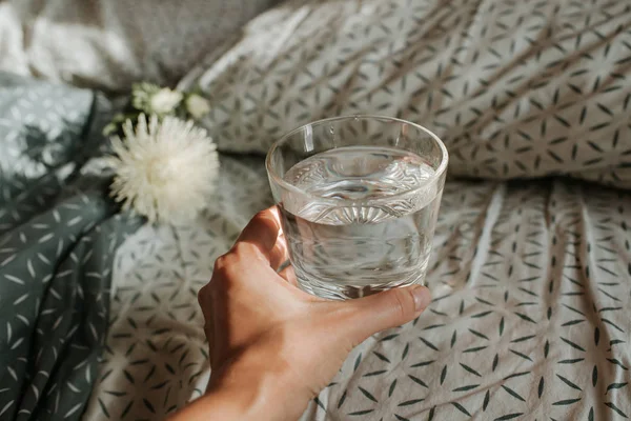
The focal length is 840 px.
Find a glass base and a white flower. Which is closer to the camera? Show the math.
Glass base: at (351, 289), depth ≈ 40.7 cm
White flower: at (164, 168), depth ≈ 54.2 cm
Depths: 40.7 < 54.2
Answer: glass base
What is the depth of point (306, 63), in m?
0.60
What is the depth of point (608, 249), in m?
0.48
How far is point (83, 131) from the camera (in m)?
0.66
